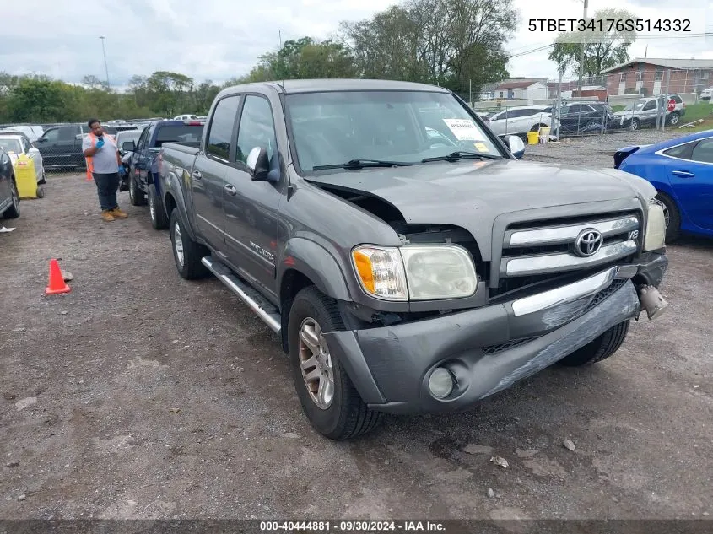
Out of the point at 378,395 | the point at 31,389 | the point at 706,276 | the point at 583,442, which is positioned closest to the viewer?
the point at 378,395

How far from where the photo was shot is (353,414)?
3.07 m

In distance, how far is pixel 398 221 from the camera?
3.01 metres

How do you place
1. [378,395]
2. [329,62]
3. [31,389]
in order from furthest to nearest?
[329,62], [31,389], [378,395]

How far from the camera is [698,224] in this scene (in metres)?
6.86

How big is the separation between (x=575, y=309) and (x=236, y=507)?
6.23ft

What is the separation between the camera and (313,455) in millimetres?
3242

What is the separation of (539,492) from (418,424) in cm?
83

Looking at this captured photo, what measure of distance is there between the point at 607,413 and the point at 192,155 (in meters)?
4.07

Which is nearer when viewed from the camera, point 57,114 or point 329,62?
point 57,114

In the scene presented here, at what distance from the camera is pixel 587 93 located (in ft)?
131

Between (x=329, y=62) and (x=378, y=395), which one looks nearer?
(x=378, y=395)

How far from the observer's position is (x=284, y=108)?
157 inches

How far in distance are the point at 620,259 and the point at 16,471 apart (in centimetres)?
342

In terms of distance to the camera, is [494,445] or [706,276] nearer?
[494,445]

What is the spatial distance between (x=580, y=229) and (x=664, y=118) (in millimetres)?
24839

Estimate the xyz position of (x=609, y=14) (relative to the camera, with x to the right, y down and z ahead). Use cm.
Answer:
(2551, -2543, 6050)

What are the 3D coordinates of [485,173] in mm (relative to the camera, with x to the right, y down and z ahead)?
(757, -549, 3518)

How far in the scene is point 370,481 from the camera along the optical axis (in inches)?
119

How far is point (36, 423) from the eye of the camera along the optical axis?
369cm

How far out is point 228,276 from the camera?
5070 millimetres

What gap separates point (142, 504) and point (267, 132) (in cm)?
243

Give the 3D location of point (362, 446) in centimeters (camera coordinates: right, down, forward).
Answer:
(3, 99, 332)
